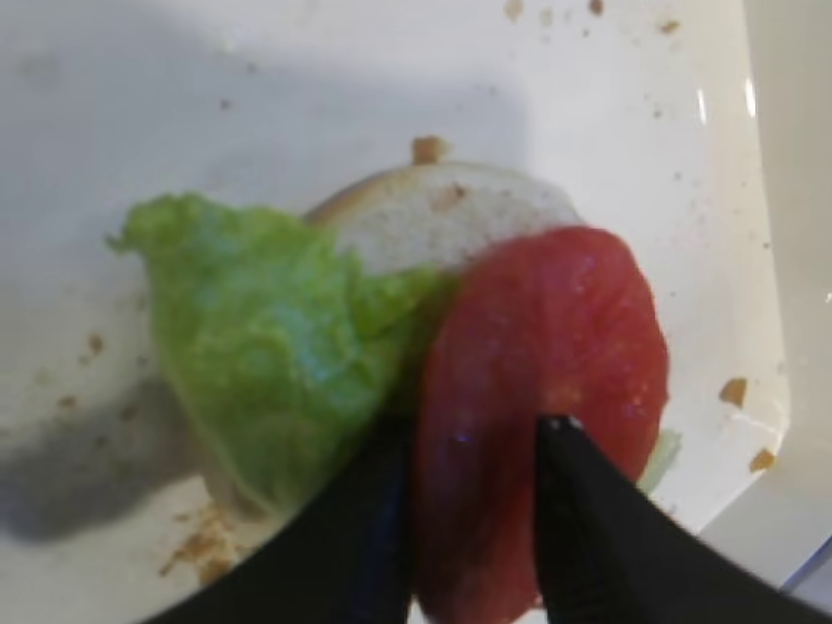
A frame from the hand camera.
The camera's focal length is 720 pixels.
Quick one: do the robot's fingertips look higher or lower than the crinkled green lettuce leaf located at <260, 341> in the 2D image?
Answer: Lower.
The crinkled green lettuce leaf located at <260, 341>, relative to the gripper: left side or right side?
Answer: Left.
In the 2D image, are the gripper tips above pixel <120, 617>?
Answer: Yes.
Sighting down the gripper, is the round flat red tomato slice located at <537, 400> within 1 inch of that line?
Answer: Yes.
